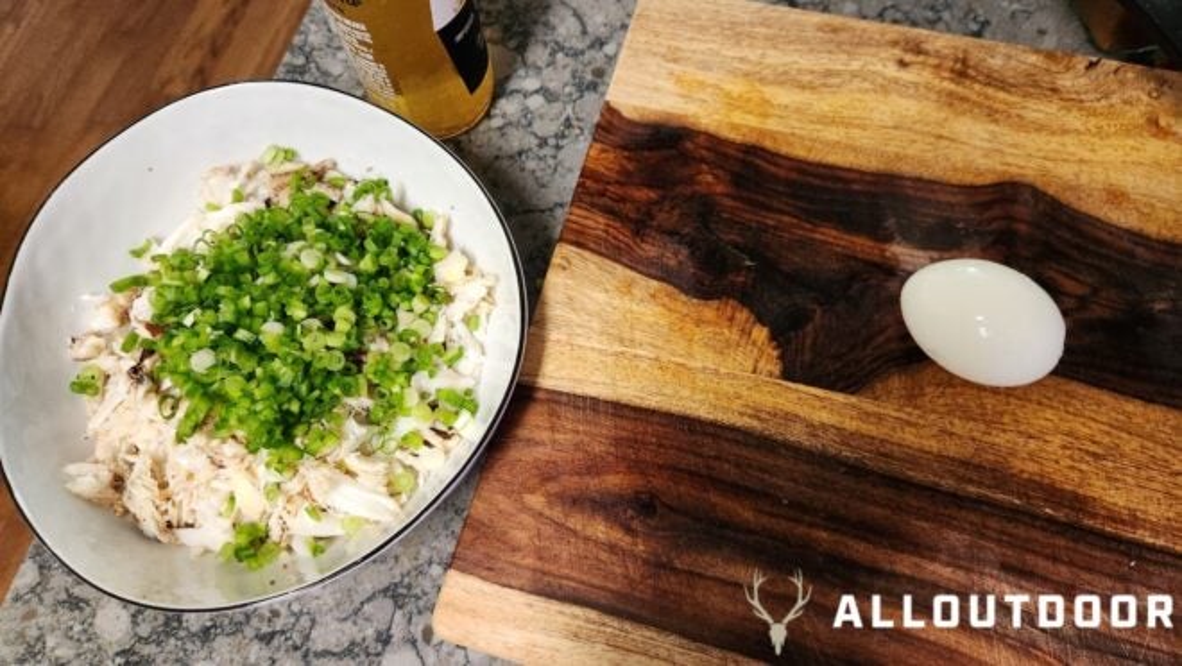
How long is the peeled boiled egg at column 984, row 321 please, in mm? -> 55
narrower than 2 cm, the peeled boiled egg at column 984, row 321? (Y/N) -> N
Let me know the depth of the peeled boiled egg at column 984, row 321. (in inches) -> 15.1
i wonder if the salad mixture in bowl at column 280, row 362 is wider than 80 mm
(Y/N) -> Y
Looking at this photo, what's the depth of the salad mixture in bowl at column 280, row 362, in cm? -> 38.9
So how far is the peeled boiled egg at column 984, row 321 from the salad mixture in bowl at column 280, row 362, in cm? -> 22.8
